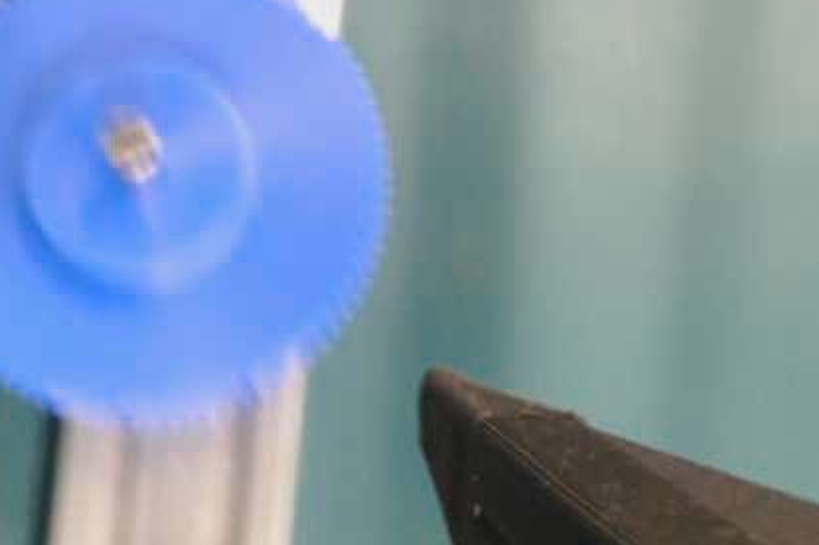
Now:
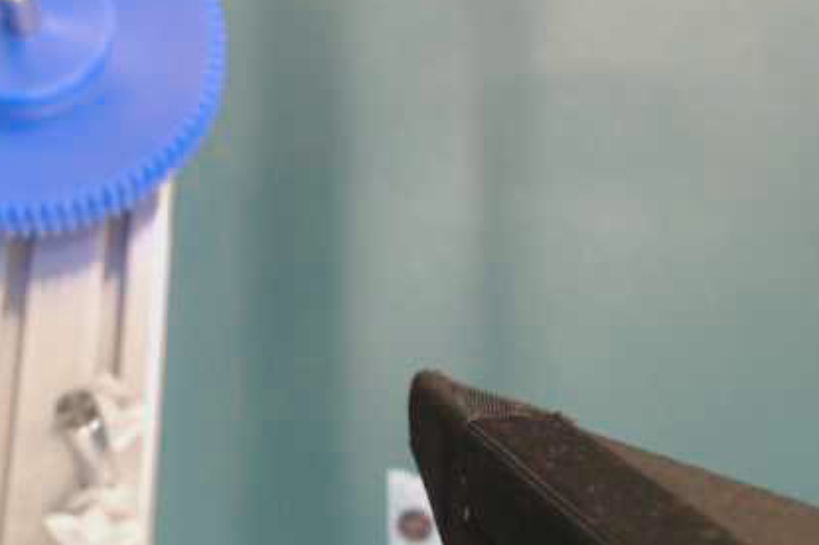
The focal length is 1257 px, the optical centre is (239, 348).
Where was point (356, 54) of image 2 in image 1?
[544, 121]
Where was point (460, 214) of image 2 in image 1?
[659, 348]
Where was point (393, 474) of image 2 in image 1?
out of view
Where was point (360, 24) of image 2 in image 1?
[551, 79]
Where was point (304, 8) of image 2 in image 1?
[482, 54]
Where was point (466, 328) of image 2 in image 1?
hidden
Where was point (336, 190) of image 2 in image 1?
[508, 311]
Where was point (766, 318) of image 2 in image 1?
out of view
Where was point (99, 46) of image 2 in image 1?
[233, 203]
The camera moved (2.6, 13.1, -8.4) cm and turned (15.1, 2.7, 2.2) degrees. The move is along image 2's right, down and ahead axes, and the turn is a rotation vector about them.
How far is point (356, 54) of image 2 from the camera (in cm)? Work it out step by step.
Same point in image 1: (544, 121)
Lens distortion: small
With the camera's turn undone = (544, 121) rotated by (-15.1, -2.7, -2.2) degrees = (476, 445)
Disparity in y = 445 - 54 = 391 px
Pixels from centre = 445 - 348 = 97 px
Depth = (focal length * move down - pixels from centre * move ahead) / disparity = (1257 * 13.1 - 97 * (-8.4)) / 391 = (16466.7 - (-814.8)) / 391 = 17281.5 / 391 = 44.2 cm
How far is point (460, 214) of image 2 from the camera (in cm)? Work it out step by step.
Same point in image 1: (659, 348)
Lens distortion: small
With the camera's turn undone = (659, 348) rotated by (-15.1, -2.7, -2.2) degrees = (613, 669)
Disparity in y = 669 - 214 = 455 px
Pixels from centre = 669 - 348 = 321 px
Depth = (focal length * move down - pixels from centre * move ahead) / disparity = (1257 * 13.1 - 321 * (-8.4)) / 455 = (16466.7 - (-2696.4)) / 455 = 19163.1 / 455 = 42.1 cm
